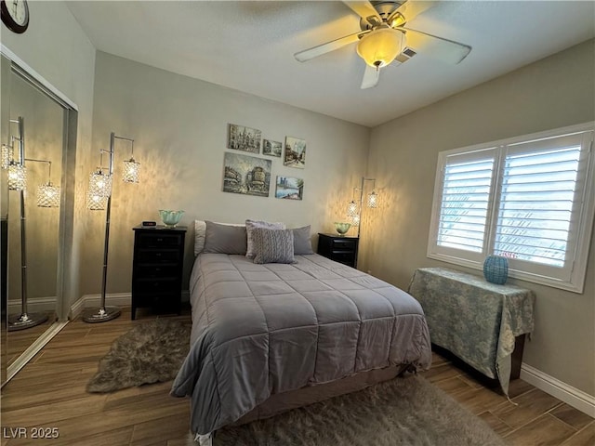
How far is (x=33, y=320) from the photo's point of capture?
2029 millimetres

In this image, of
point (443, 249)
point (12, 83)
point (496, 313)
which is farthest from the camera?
point (443, 249)

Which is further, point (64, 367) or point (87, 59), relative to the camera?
point (87, 59)

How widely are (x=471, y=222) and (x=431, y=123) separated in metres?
1.34

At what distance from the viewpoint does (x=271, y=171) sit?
11.4ft

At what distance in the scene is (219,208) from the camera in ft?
10.6

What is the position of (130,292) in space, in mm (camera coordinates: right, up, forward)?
(-1957, -812, 2928)

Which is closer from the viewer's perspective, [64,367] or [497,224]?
[64,367]

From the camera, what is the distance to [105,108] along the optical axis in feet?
8.77

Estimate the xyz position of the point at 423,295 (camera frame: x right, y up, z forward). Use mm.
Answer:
(1253, -726, 2482)

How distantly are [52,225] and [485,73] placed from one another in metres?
4.20

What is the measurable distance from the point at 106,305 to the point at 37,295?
31.3 inches

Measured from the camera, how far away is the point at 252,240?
273 centimetres

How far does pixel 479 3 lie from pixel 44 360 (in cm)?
386

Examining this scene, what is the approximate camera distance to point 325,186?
152 inches

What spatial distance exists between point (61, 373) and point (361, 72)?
352 cm

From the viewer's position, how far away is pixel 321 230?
3.88m

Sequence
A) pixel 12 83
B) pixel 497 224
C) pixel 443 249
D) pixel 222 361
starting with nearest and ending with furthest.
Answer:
1. pixel 222 361
2. pixel 12 83
3. pixel 497 224
4. pixel 443 249

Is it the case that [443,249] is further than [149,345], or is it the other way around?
[443,249]

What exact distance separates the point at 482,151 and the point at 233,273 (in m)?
2.68

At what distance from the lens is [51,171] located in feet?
6.89

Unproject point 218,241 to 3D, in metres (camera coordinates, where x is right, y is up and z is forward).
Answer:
(-0.89, -0.20, 2.81)

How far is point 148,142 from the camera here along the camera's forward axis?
286cm
